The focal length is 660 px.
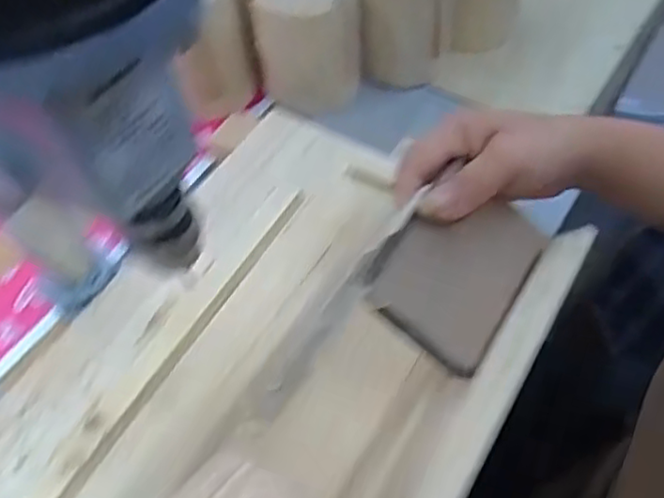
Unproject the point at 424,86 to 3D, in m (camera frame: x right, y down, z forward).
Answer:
(0.080, -0.138, 0.564)

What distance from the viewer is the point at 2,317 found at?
488 millimetres

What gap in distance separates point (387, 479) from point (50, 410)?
20.2cm

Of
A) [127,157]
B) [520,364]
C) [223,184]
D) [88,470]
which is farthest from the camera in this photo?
[223,184]

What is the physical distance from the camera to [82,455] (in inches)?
15.11

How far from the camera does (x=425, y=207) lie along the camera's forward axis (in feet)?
1.083

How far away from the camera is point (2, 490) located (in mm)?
388

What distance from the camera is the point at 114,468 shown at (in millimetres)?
384

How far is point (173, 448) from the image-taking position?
38.9cm

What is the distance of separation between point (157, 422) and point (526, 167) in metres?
0.251

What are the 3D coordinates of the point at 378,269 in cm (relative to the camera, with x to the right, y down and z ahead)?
(2.3, 1.0, 31.8)

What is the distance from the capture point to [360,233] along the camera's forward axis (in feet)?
1.481

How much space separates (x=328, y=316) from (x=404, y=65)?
30.2cm

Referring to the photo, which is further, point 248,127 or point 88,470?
point 248,127

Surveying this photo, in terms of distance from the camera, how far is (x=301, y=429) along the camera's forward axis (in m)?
0.338

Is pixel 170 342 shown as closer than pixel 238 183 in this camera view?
Yes

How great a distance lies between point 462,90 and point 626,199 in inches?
9.74

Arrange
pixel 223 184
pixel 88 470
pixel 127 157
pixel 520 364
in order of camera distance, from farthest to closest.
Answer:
pixel 223 184 → pixel 88 470 → pixel 520 364 → pixel 127 157

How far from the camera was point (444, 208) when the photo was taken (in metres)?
0.332

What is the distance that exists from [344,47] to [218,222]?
0.174 m

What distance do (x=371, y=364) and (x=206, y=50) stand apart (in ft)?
0.973

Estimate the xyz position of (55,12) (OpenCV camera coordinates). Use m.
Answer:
(-0.059, -0.052, 0.162)

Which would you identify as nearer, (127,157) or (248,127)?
(127,157)
